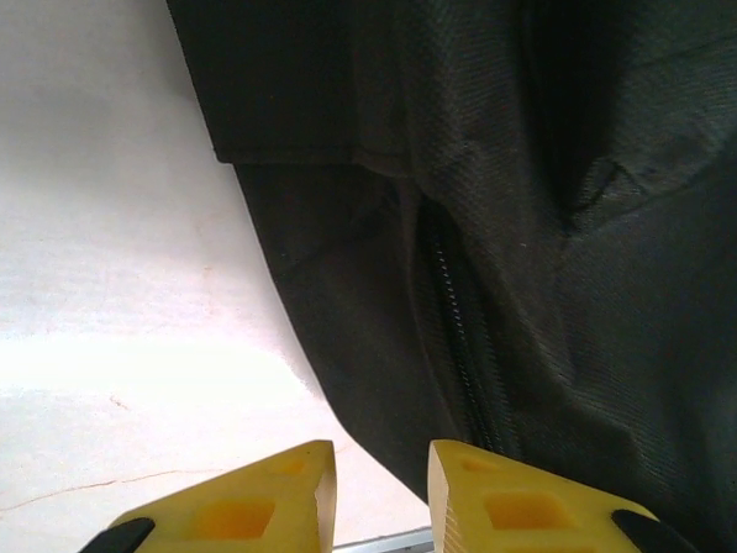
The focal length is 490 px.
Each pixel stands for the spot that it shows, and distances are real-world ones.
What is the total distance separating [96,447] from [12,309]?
0.062m

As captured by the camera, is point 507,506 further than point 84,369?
No

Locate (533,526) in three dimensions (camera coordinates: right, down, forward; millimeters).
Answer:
(24, 37, 70)

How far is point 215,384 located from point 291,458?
0.442 ft

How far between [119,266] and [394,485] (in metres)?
0.194

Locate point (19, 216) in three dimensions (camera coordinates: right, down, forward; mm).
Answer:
(-112, -19, 156)

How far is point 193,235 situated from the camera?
0.185 meters

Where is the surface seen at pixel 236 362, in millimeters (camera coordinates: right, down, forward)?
(-56, 37, 207)

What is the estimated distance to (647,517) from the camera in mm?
62

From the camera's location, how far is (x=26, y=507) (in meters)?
0.179

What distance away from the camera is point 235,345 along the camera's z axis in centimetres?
20.5

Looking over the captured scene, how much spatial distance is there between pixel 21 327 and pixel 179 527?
0.454 ft

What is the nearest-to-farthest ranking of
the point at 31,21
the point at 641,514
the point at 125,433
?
the point at 641,514 → the point at 31,21 → the point at 125,433

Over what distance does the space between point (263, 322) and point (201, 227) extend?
0.049 metres

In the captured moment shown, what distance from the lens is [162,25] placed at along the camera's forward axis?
16.2 centimetres

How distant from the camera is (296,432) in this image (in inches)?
9.19

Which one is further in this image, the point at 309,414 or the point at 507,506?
the point at 309,414

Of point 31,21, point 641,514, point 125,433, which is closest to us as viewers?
point 641,514

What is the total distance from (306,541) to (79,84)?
0.157m

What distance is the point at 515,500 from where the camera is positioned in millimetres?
70

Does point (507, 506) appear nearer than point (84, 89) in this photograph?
Yes

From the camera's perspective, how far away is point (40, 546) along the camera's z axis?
185 mm

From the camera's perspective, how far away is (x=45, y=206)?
0.158 m
